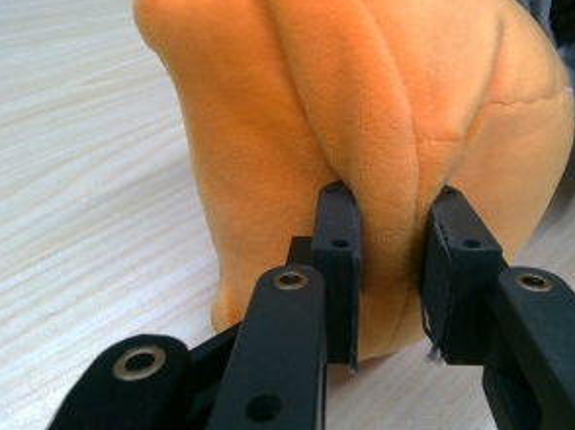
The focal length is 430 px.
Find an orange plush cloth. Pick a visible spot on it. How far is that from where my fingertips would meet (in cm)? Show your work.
Where the fingertips would meet: pixel (386, 223), depth ~ 11.4 cm
Orange plush cloth: pixel (368, 73), depth ~ 8.4 cm
Ahead = object depth - fingertip depth = 8.4 - 11.4 = -3.0 cm
Right of the fingertips ~ -0.6 cm
Down from the fingertips ~ -3.2 cm
Total distance = sqrt(ahead**2 + right**2 + down**2) = sqrt((-3.0)**2 + (-0.6)**2 + (-3.2)**2) = 4.4 cm
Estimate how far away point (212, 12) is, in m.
0.089
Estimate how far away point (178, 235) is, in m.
0.175
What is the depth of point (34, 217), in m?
0.174
